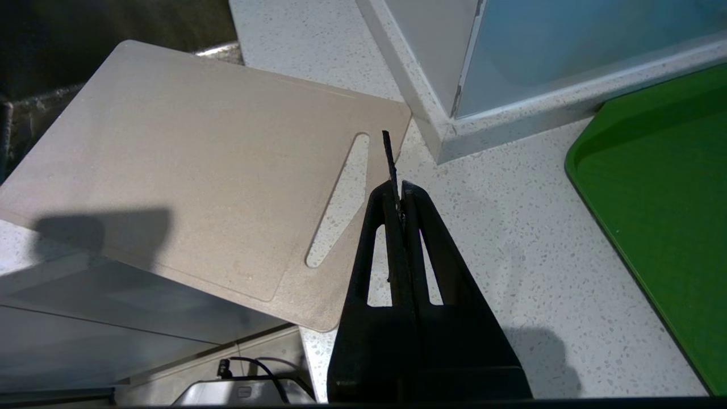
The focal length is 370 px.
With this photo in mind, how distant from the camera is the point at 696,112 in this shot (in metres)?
0.368

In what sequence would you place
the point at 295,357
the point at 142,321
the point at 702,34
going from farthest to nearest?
1. the point at 295,357
2. the point at 142,321
3. the point at 702,34

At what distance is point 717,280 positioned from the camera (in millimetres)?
306

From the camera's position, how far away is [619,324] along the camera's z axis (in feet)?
0.987

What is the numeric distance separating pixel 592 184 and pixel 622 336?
138 mm

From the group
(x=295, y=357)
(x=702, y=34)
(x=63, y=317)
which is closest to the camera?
(x=702, y=34)

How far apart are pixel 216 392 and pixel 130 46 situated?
2.503ft

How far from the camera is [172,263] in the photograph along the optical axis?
32.9cm

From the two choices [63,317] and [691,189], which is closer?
[691,189]

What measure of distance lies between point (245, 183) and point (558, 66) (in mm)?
303

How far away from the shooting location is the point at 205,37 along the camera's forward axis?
71.5cm

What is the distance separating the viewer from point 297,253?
328 millimetres

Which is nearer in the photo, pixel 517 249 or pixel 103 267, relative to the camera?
pixel 517 249

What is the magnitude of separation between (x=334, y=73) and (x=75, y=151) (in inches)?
11.32

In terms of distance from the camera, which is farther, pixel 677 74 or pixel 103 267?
pixel 103 267

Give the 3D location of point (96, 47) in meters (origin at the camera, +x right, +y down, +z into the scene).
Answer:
(-0.495, -0.293, 0.670)

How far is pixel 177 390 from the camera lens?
1077mm

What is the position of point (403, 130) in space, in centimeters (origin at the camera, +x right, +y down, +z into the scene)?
(4.1, -7.8, 37.8)

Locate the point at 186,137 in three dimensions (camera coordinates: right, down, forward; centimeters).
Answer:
(-18.6, -7.1, 38.2)

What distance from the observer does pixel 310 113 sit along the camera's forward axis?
389 mm

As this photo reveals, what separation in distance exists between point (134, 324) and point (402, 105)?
0.606 metres

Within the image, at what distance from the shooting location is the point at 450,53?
11.15 inches

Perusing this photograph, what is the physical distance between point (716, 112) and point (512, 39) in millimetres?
292
